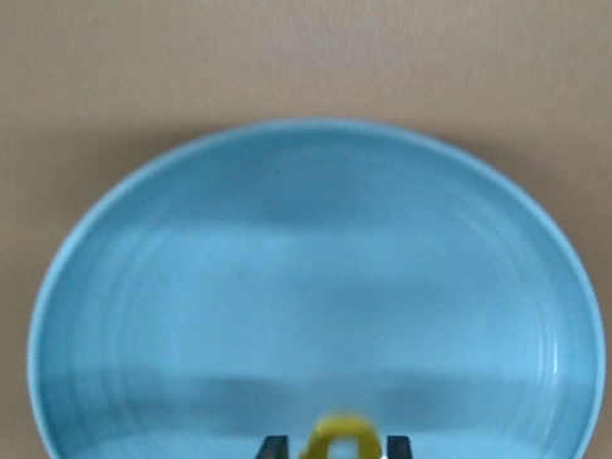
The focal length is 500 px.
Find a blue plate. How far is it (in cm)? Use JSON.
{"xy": [314, 286], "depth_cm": 17.9}
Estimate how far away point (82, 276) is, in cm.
15.6
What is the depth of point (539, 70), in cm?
15.8
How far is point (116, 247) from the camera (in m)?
0.16
